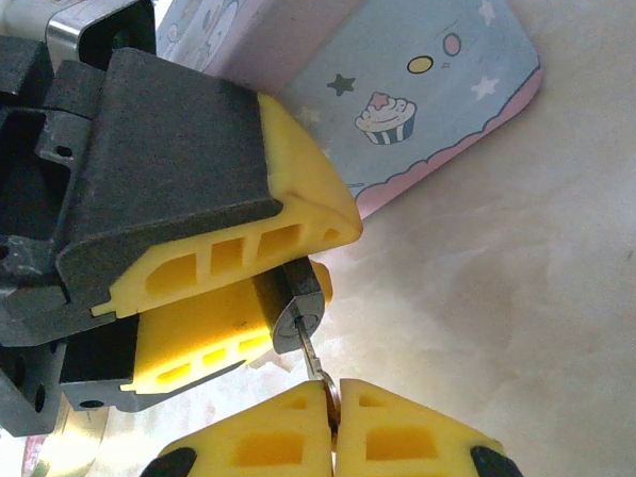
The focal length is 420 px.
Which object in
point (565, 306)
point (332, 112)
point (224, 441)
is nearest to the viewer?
point (224, 441)

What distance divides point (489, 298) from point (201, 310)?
0.257ft

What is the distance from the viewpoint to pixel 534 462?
92 millimetres

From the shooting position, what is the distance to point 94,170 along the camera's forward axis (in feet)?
0.282

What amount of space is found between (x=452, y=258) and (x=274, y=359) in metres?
0.095

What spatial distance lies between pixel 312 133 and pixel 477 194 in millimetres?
53

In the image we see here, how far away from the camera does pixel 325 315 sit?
0.538 feet

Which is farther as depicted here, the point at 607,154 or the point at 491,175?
the point at 491,175

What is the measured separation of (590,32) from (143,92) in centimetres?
11.8

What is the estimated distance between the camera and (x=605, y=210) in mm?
96

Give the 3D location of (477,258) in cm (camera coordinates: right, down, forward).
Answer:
(4.6, 0.6, 11.9)

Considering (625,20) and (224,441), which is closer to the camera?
(224,441)

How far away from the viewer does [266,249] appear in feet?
0.322

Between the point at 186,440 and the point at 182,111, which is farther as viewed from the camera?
the point at 182,111

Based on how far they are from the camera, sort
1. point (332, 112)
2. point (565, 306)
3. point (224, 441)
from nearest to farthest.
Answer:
1. point (224, 441)
2. point (565, 306)
3. point (332, 112)

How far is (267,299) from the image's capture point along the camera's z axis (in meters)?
0.115

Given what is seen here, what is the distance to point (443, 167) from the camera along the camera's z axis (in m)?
0.139

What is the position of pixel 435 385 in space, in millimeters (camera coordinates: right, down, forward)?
(33, 42, 117)

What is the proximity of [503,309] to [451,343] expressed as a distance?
18 millimetres

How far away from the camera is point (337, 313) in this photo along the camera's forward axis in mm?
159

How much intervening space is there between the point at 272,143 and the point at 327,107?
0.81 inches

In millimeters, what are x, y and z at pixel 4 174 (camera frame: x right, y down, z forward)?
(-63, -13, 85)

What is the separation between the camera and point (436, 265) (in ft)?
0.424
